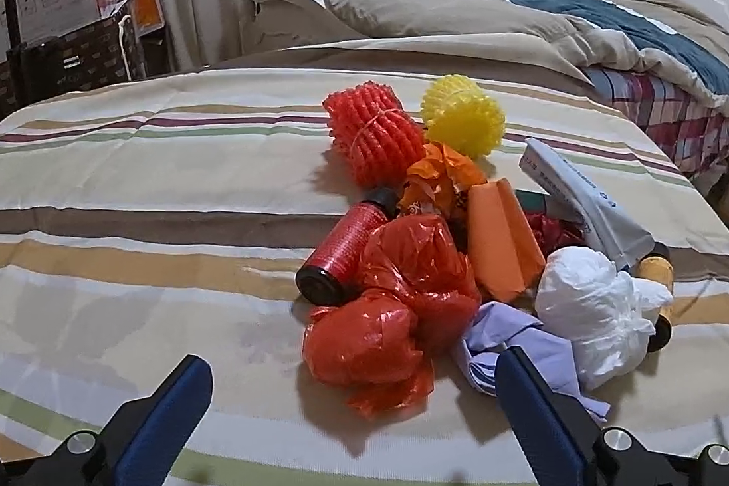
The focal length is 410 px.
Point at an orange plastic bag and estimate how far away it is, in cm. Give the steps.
Location: (411, 259)
Edge pixels: (378, 229), (470, 322)
Size in pixels = √((470 − 378)² + (322 − 229)²) = 131 px
True size ≈ 4.9 cm
Depth = focal length × true size ÷ size in pixels = 410 × 4.9 ÷ 131 = 15.3 cm
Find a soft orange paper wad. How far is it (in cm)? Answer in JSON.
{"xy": [503, 247], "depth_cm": 17.4}
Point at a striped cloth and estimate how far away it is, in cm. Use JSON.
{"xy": [119, 232], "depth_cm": 21.5}
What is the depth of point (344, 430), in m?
0.132
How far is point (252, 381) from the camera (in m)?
0.147
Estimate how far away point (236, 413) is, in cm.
13.6
